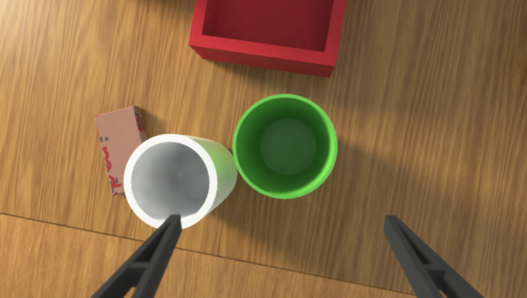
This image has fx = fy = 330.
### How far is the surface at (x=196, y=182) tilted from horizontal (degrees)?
0

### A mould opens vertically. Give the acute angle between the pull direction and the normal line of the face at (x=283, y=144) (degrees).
0

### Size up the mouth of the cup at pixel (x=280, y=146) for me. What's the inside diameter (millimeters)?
47

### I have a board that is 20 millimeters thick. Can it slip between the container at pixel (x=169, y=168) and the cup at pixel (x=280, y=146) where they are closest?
No

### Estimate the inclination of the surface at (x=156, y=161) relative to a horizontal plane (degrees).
89

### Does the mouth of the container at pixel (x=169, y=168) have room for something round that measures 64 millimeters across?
No

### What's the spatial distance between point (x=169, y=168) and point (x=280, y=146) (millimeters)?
75

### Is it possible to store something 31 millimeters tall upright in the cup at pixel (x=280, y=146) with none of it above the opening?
Yes

